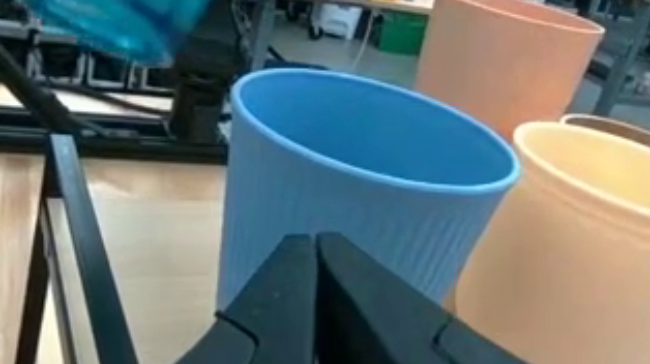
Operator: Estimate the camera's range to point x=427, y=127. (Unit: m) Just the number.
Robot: 0.221
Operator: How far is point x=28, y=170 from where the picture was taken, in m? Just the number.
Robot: 0.604
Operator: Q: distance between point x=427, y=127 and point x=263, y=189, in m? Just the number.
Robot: 0.073
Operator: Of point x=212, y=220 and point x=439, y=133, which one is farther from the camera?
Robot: point x=212, y=220
